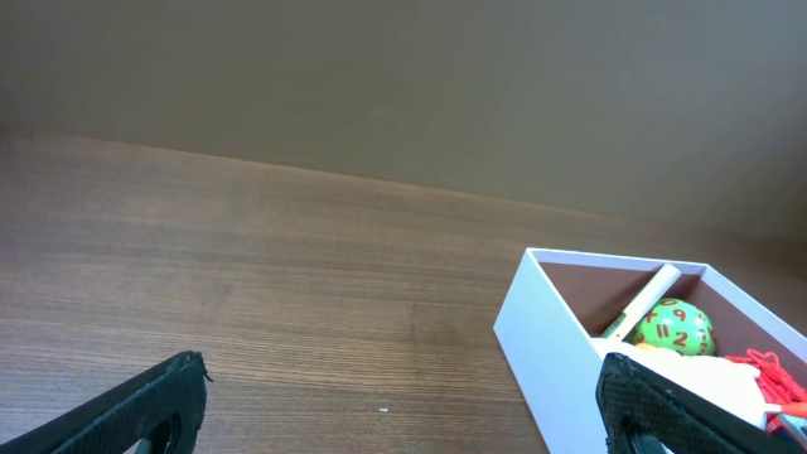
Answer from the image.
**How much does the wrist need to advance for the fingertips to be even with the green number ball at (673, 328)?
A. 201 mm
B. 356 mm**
A. 201 mm

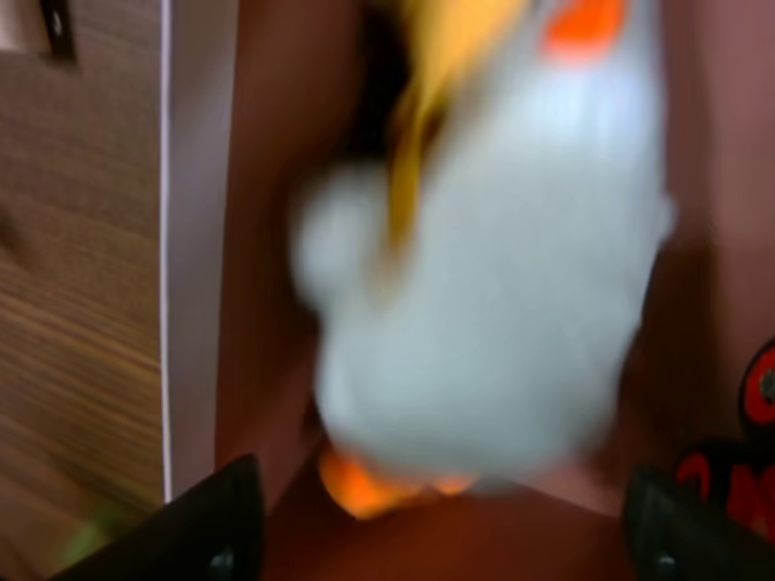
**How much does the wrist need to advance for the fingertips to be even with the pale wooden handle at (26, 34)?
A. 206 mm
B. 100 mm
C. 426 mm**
B. 100 mm

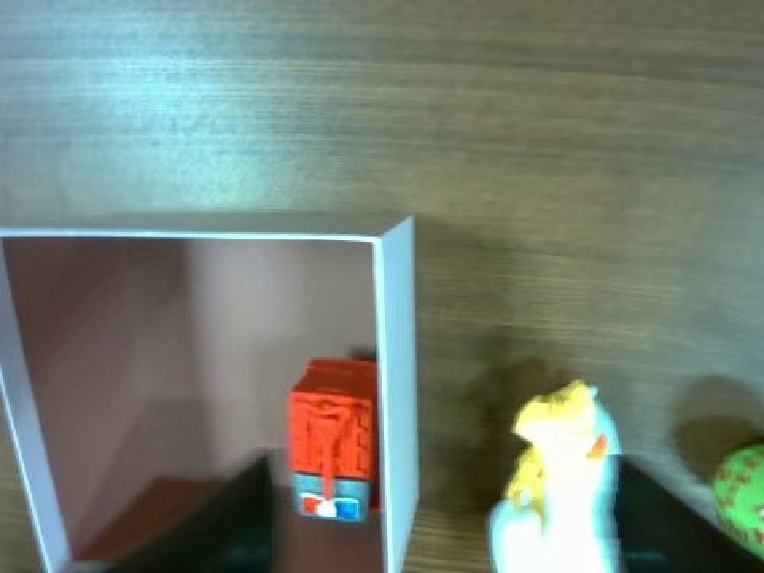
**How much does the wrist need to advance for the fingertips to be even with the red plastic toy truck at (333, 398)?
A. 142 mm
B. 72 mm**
A. 142 mm

